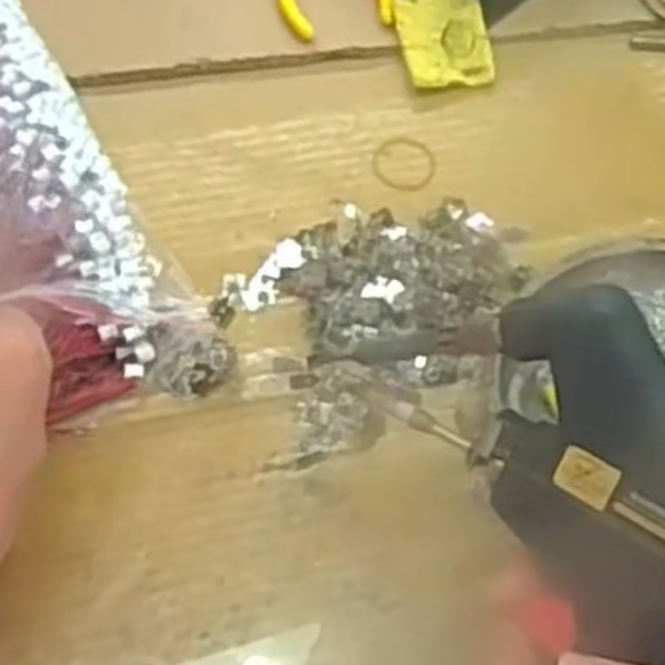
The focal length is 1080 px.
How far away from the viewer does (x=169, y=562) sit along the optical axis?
42.1 cm

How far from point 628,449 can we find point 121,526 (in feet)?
0.69

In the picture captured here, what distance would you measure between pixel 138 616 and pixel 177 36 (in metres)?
0.28

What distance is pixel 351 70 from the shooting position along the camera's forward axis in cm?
53.4

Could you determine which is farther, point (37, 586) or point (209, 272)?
point (209, 272)

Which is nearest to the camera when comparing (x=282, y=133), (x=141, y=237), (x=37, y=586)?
(x=37, y=586)

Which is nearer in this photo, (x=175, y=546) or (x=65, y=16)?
(x=175, y=546)

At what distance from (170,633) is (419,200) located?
0.22 metres

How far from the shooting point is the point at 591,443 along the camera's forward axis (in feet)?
1.01

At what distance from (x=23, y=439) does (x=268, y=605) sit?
11.7 cm

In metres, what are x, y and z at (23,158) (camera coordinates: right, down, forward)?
(-0.126, -0.072, 0.457)

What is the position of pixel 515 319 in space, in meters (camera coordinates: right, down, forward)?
(0.055, -0.004, 0.318)

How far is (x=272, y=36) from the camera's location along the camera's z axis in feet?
1.78

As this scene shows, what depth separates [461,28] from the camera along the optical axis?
1.734 feet

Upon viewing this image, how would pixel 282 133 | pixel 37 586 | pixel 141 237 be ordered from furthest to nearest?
1. pixel 282 133
2. pixel 141 237
3. pixel 37 586

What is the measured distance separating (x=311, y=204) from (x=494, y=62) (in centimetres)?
12.2

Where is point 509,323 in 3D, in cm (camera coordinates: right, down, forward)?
(5.3, -0.3, 31.9)

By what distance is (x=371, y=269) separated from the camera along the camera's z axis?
469 mm

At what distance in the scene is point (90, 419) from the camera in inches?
17.66

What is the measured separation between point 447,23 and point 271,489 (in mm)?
249

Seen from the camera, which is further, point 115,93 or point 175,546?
point 115,93

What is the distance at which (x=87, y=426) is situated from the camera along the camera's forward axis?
1.470ft

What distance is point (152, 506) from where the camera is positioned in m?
0.43
